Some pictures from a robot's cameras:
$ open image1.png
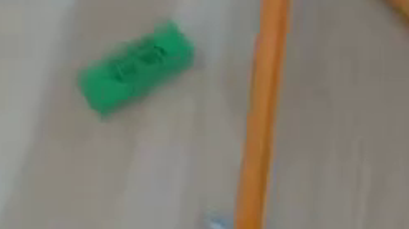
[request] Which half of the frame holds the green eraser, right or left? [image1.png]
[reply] Left.
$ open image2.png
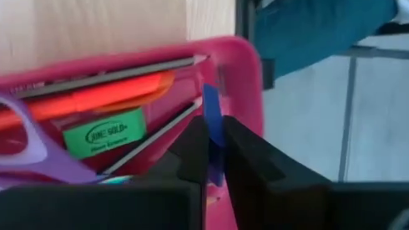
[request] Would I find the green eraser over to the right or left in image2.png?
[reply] Left.
